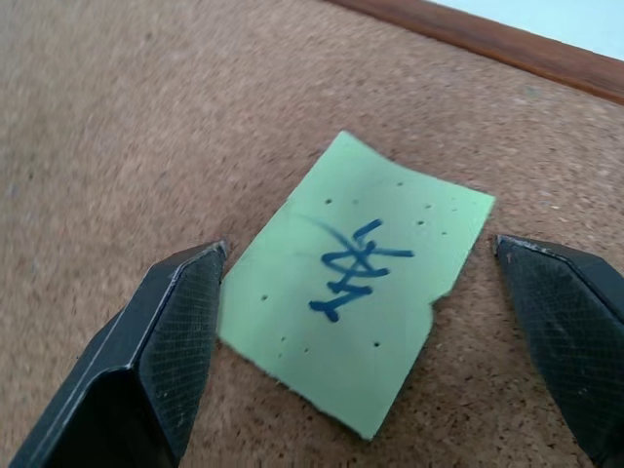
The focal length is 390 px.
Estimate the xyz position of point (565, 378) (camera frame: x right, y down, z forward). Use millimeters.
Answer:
(50, 28, 73)

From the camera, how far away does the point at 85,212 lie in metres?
0.121

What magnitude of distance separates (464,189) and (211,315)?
0.080m

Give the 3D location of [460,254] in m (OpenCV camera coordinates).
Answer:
(0.041, 0.006, 0.103)

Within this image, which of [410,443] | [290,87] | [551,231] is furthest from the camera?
[290,87]

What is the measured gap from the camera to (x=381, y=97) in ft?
0.445

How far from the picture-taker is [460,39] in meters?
0.145

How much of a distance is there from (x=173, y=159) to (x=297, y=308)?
6.8 cm

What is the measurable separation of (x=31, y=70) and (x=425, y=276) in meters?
0.176

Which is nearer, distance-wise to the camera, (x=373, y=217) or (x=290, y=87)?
(x=373, y=217)

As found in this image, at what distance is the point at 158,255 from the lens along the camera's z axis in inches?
4.39

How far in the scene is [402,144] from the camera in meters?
0.125

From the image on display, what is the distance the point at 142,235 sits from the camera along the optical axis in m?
0.115

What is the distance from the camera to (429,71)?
5.50 inches

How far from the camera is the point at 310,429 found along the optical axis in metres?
0.087

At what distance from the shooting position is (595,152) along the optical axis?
118mm

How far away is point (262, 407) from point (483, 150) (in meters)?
0.099

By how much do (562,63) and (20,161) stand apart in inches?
7.66

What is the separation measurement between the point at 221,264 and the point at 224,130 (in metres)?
0.053

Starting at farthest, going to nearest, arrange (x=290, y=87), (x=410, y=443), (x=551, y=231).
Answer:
(x=290, y=87)
(x=551, y=231)
(x=410, y=443)

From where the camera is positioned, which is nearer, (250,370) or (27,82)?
(250,370)

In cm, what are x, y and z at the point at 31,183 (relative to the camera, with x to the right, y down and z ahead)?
(-9.4, -1.7, 12.8)

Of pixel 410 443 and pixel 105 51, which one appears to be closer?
pixel 410 443
